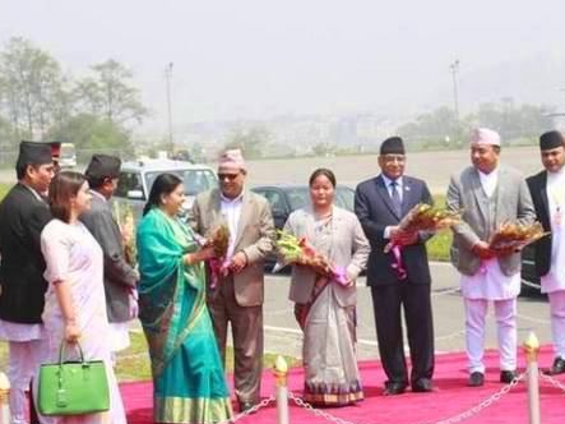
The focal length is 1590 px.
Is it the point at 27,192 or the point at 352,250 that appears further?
the point at 352,250

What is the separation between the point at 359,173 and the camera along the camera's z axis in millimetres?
71717

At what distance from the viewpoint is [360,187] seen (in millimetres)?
11565

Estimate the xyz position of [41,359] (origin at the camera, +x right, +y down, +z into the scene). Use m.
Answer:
(-1.46, 0.89, 9.63)

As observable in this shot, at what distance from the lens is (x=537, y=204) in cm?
1185

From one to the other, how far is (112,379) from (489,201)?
11.9 feet

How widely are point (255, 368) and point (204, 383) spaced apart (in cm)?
67

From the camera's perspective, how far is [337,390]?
10729mm

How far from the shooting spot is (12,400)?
9730 millimetres

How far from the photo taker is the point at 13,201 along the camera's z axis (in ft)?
30.5

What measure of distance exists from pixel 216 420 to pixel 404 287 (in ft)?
6.57

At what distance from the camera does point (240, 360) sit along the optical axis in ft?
35.3

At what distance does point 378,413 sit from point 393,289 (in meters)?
1.20

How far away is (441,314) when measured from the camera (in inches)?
716

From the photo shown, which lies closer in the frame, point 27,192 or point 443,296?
point 27,192

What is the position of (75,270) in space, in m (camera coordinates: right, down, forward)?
(-1.16, 0.32, 8.91)

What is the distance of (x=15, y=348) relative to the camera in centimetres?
964

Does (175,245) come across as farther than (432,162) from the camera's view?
No

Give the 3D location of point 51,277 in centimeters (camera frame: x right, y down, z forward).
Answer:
(-128, 36, 884)

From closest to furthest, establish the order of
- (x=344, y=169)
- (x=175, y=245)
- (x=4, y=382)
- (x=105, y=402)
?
(x=4, y=382)
(x=105, y=402)
(x=175, y=245)
(x=344, y=169)

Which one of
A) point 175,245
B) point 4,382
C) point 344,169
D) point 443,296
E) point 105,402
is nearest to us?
point 4,382

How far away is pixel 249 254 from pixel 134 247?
32.7 inches

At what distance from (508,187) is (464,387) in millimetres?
1488
